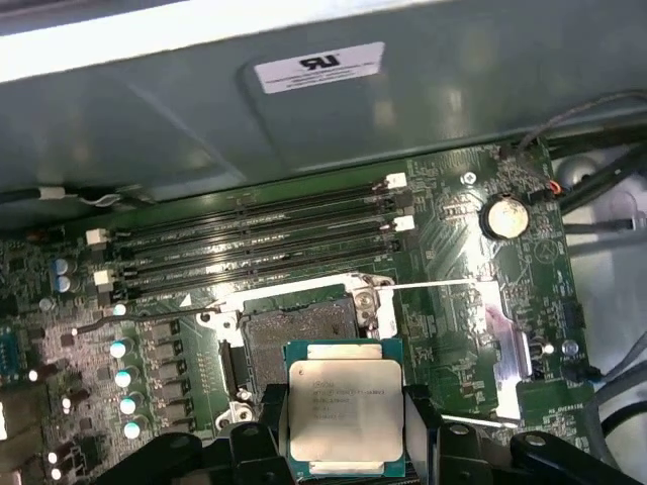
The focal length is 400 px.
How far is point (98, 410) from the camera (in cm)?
20.7
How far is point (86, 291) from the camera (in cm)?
20.8
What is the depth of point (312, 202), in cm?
20.5
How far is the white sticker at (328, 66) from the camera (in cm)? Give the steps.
Actual size: about 3.0 cm
Opposite edges: (260, 79), (381, 56)
Size in pixels = sqrt((381 - 260)^2 + (79 - 56)^2) = 123 px
Depth = focal length * actual size / size in pixels = 400 * 3.0 / 123 = 9.8 cm
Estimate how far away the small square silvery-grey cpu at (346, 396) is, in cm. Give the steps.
Actual size: about 3.8 cm
Opposite edges: (346, 360), (346, 461)
Size in pixels = 461 - 360 = 101 px
Depth = focal length * actual size / size in pixels = 400 * 3.8 / 101 = 15.0 cm
